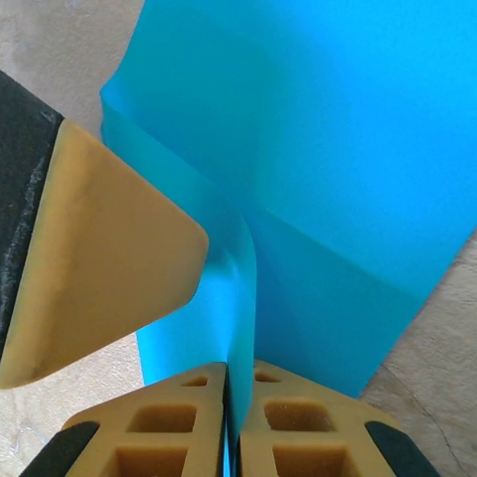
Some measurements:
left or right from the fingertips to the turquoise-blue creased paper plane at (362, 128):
right
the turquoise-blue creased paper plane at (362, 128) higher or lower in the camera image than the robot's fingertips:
higher
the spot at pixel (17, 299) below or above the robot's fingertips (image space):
above
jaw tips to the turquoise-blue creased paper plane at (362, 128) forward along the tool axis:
0.01 m
